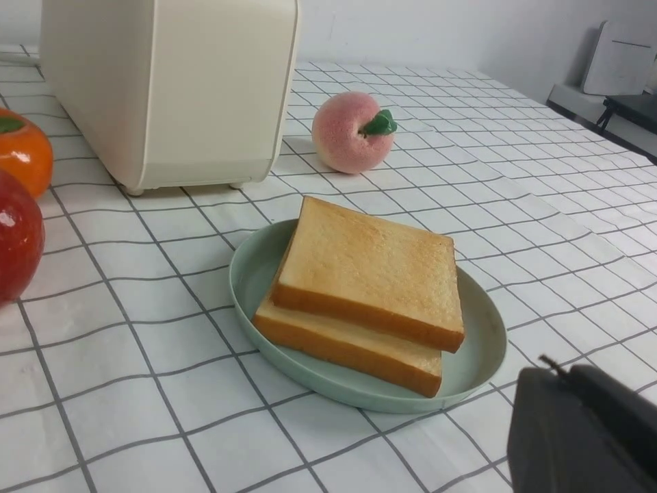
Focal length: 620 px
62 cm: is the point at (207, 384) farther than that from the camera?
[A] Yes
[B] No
[B]
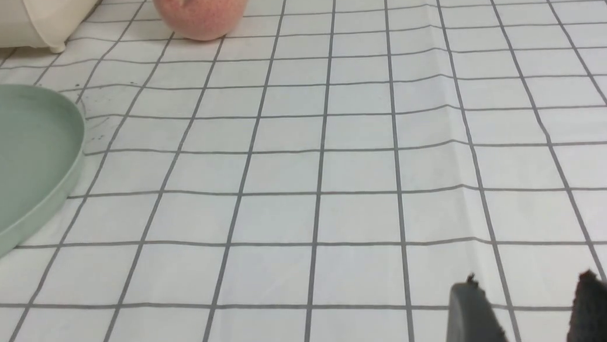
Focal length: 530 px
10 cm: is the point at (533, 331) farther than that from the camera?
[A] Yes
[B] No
[A]
